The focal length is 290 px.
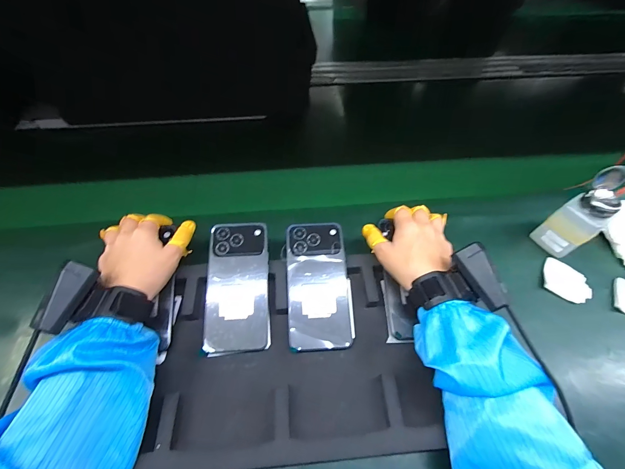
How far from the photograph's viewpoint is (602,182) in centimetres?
36.6

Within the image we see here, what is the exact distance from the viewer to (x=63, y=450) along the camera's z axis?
0.780 ft

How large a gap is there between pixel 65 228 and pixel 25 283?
10.8cm

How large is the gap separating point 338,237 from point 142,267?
0.788ft

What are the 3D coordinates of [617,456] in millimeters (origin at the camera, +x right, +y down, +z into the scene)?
(311, 227, 295)

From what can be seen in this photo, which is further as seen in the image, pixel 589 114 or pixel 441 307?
pixel 589 114

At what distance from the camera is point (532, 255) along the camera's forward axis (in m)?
0.432

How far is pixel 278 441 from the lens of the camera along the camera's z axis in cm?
28.0

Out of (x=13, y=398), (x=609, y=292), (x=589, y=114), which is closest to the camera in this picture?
(x=13, y=398)

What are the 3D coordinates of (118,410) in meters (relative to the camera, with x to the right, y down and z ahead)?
(-0.181, 0.164, 0.269)

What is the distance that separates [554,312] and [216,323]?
446mm

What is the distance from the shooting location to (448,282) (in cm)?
31.5

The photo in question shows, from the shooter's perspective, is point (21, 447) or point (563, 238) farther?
point (563, 238)

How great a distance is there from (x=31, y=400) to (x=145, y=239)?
0.571 ft

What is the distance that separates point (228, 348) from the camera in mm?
343

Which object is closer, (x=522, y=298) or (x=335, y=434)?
(x=335, y=434)

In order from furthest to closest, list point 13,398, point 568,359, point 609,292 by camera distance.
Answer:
point 609,292 → point 568,359 → point 13,398

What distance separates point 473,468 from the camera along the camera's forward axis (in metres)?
0.255

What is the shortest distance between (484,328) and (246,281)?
26.7 cm

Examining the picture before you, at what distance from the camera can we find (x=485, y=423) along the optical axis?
25.5 cm

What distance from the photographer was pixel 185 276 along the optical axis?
0.375 metres

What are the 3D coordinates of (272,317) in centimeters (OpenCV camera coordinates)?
(-5.1, 10.5, 36.3)

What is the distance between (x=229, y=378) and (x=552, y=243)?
0.482m
